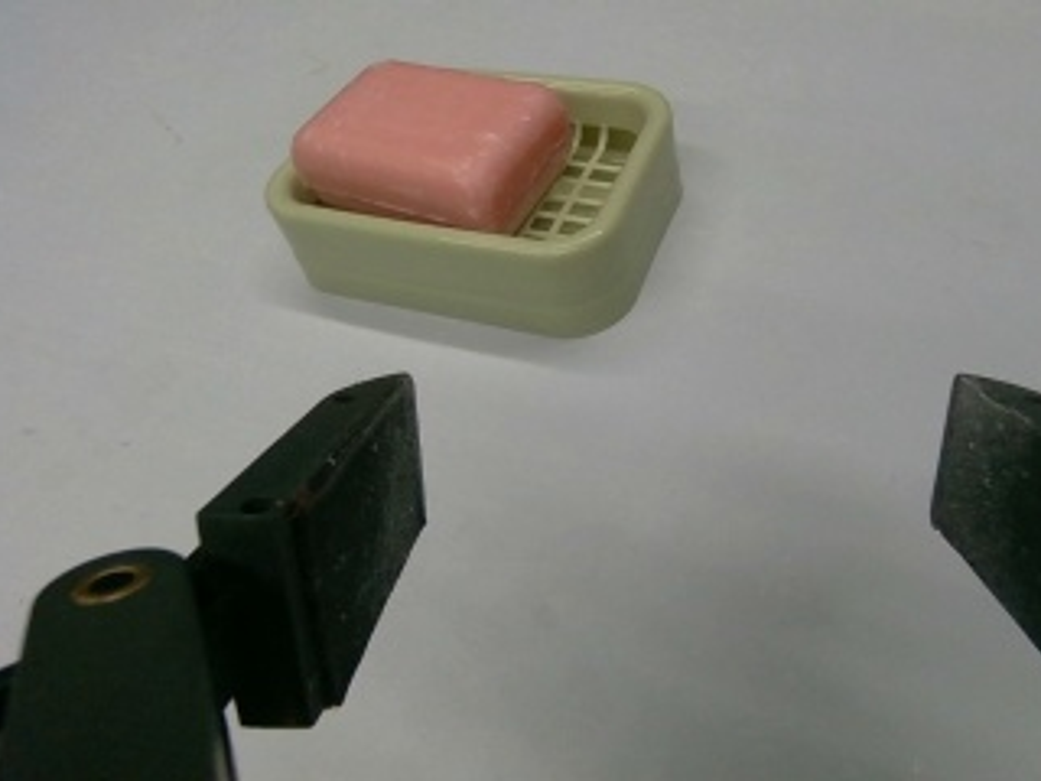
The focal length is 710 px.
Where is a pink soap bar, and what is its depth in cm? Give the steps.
Location: (431, 144)
Edge pixels: (303, 125), (563, 165)
Size in pixels = √((563 - 303)² + (165 - 125)²) = 263 px
Physical size ≈ 8.2 cm
Depth = focal length · physical size / size in pixels = 710 · 8.2 / 263 = 22.1 cm
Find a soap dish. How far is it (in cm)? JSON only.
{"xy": [548, 281], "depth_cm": 19.9}
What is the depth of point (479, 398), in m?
0.207
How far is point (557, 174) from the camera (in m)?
0.228
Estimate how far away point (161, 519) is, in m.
0.197
